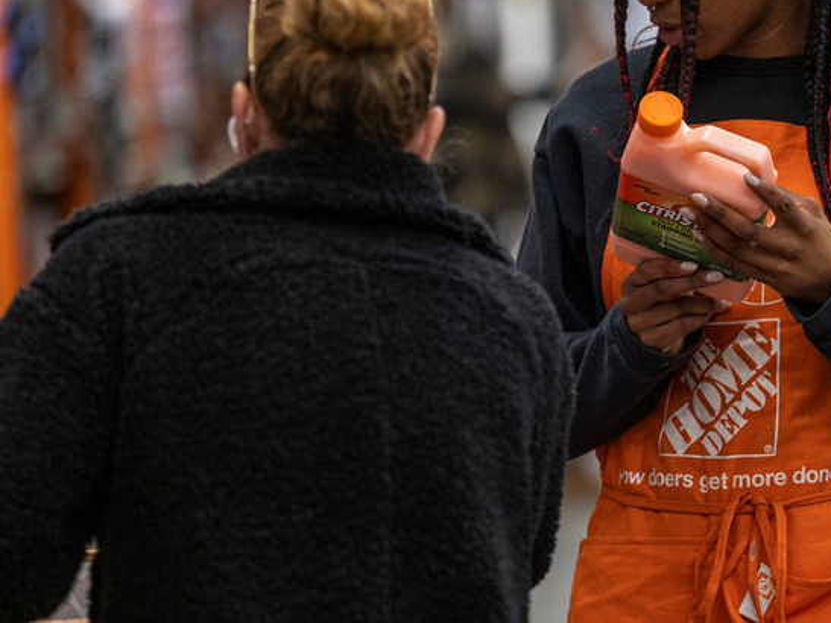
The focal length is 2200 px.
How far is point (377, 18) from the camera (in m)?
1.89
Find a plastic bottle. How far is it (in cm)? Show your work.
Position in the image: (673, 184)
Opposite edges: (673, 94), (701, 292)
Size in pixels = √((701 − 673)² + (292 − 94)²) = 200 px
Actual size ≈ 19.0 cm
Distance from the camera = focal length × actual size / size in pixels = 2200 × 19.0 / 200 = 209.0 cm
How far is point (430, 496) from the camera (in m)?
1.89
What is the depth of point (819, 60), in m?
2.36
